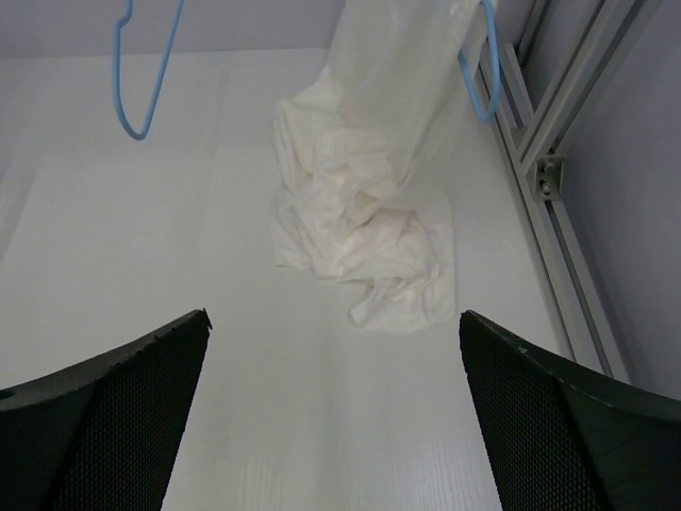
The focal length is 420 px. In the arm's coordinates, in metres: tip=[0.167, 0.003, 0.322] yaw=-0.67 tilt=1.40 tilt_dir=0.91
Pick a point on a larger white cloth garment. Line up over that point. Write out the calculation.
Larger white cloth garment: at (355, 215)
Spot straight below the gripper: (346, 434)
Gap right in the picture ≈ 0.014 m
Gap up in the picture ≈ 0.215 m
Picture right, in the arm's axes = (cos(yaw), sin(yaw)) = (cos(-0.67), sin(-0.67)) = (0.784, -0.621)
Picture up, in the arm's axes = (-sin(yaw), cos(yaw)) = (0.621, 0.784)
Move = gap right * picture right + gap up * picture up = 0.014 * (0.784, -0.621) + 0.215 * (0.621, 0.784) = (0.144, 0.160) m
New position = tip + move = (0.167, 0.003) + (0.144, 0.160) = (0.311, 0.163) m
Length of the move = sqrt(0.144^2 + 0.160^2) = 0.215 m
Lined up before moving (within 0.02 m)? 0.215 >= 0.02, so no
